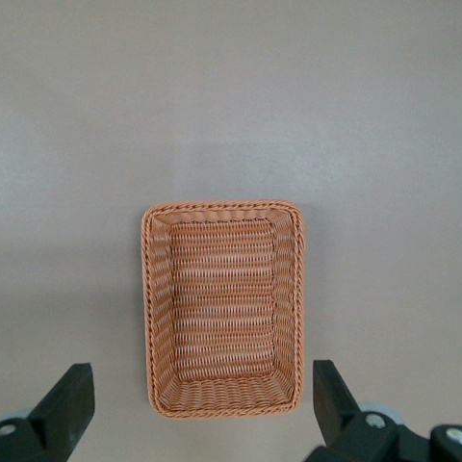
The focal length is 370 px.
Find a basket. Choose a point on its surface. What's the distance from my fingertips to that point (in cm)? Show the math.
Where the fingertips would meet: at (204, 368), depth ≈ 16.4 cm
Basket: at (222, 262), depth ≈ 62.2 cm
Ahead = object depth - fingertip depth = 62.2 - 16.4 = 45.8 cm
Right of the fingertips ≈ 0.1 cm
Down from the fingertips ≈ -1.0 cm
Total distance = √(ahead² + right² + down²) = √(45.8² + 0.1² + (-1.0)²) = 45.8 cm
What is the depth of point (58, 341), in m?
0.63
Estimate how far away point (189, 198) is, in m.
0.62
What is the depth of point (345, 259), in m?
0.63
